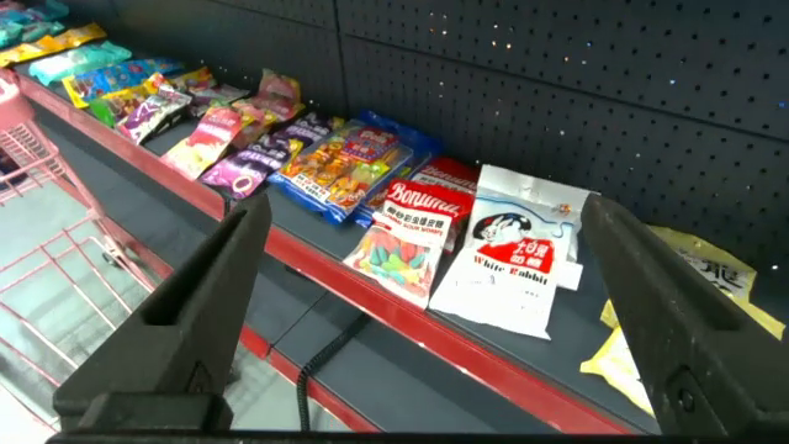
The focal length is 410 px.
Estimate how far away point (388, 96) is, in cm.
71.1
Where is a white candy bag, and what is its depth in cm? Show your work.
Pixel: (497, 289)
Opposite edges: (466, 236), (566, 267)
Size in the image = sqrt((566 - 466)**2 + (267 - 236)**2) = 105 px
Actual size ~ 12.5 cm
Depth = focal length * actual size / size in the image = 410 * 12.5 / 105 = 48.8 cm
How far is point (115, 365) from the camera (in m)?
0.070
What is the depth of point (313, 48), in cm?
74.6
